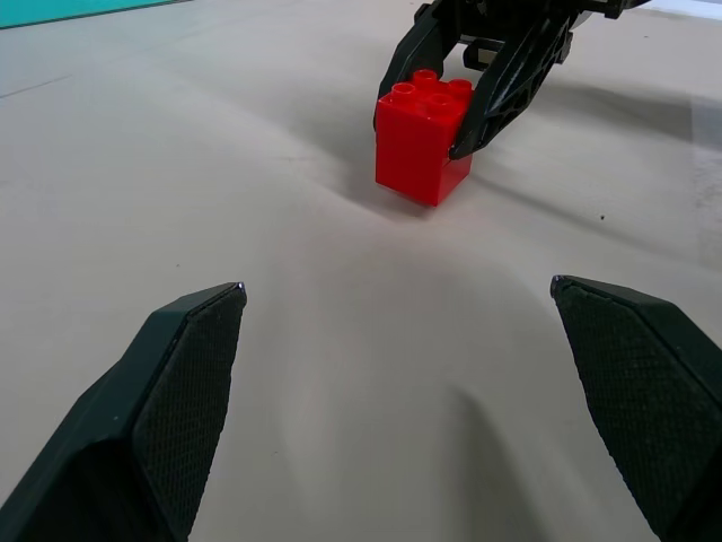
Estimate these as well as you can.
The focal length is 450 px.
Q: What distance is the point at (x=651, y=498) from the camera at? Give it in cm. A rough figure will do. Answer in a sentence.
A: The distance from the camera to the point at (x=651, y=498) is 7 centimetres.
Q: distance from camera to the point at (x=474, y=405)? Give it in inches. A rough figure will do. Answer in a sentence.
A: Seen from the camera, the point at (x=474, y=405) lies at a depth of 5 inches.
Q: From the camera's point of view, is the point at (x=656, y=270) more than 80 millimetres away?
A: yes
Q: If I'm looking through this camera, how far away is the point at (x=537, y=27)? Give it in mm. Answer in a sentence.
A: Along the camera's viewing axis, the point at (x=537, y=27) is 172 millimetres out.
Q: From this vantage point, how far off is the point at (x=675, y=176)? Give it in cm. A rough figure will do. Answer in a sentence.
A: From where the picture was taken, the point at (x=675, y=176) is about 22 centimetres away.
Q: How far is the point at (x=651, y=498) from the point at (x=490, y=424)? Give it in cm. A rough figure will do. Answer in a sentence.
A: The distance from the point at (x=651, y=498) to the point at (x=490, y=424) is 5 centimetres.
